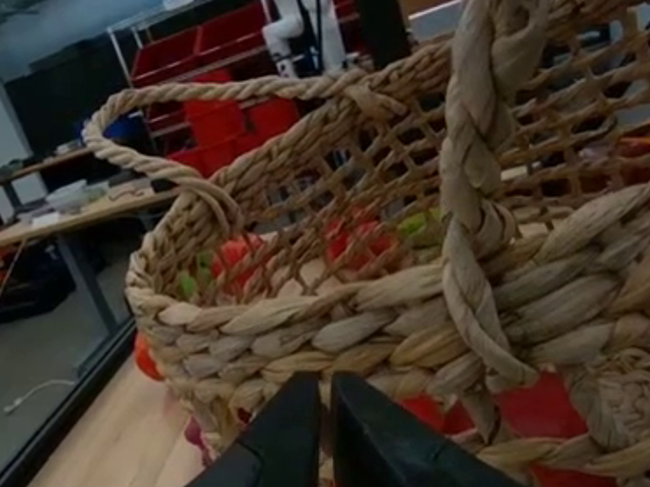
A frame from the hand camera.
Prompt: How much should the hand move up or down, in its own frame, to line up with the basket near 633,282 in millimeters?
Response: 24 up

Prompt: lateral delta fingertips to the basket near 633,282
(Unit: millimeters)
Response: 53 right

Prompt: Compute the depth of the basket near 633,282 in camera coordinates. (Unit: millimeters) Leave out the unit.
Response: 101

